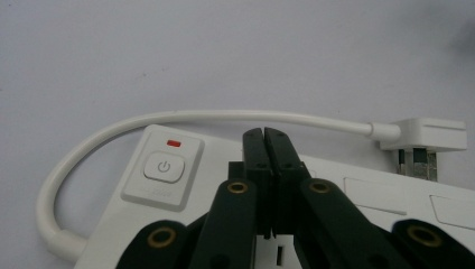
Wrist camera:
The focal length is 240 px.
Question: please estimate depth for the power button
Answer: Around 114 millimetres

Question: What depth would a depth sensor at the camera report for the power strip?
Answer: Around 108 millimetres

Question: Determine the distance from the power strip at (168,193) to the power button at (164,168).
Answer: Around 12 millimetres

Question: How wide must the gripper open to fit around the power button?
Answer: Around 17 millimetres

